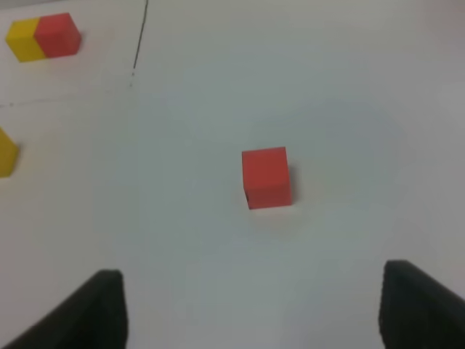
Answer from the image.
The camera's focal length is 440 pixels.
Measured across, the red cube comes to 39 millimeters.
